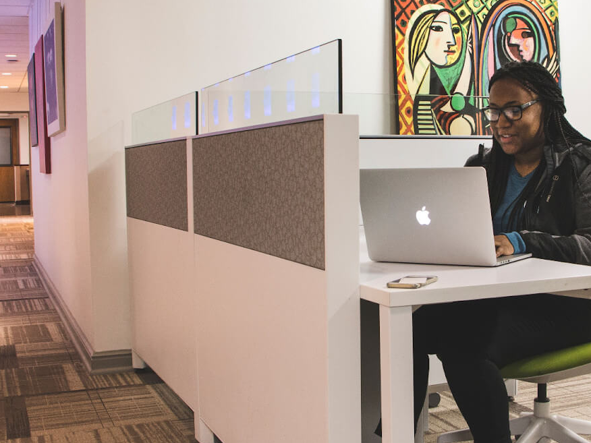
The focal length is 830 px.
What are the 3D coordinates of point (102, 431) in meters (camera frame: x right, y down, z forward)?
(-0.66, 0.73, 2.98)

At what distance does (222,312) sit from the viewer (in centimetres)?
239

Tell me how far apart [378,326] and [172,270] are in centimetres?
108

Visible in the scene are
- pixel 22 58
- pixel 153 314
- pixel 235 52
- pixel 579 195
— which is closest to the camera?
pixel 579 195

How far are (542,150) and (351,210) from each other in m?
0.80

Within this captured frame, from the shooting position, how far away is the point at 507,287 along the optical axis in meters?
1.66

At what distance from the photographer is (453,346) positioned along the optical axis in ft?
6.28

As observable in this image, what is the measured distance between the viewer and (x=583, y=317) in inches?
80.8

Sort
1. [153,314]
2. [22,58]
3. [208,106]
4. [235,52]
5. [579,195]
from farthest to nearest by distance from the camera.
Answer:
1. [22,58]
2. [235,52]
3. [153,314]
4. [208,106]
5. [579,195]

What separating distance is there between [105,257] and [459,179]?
99.0 inches

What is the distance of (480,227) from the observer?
1.81 meters

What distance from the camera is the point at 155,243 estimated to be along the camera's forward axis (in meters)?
3.29

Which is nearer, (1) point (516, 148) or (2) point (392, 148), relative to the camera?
(1) point (516, 148)

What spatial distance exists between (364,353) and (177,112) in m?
1.35

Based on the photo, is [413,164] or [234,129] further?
[413,164]

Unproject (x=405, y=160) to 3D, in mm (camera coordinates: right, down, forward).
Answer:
(408, -225, 3056)

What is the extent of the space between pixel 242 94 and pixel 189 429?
1.24 m

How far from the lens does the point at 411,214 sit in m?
1.91

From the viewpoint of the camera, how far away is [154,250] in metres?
3.31

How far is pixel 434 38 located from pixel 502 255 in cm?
261

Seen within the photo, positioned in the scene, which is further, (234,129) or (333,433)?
(234,129)

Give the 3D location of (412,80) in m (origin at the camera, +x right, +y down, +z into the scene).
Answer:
(0.61, -0.73, 4.28)

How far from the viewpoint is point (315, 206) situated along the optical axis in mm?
1692
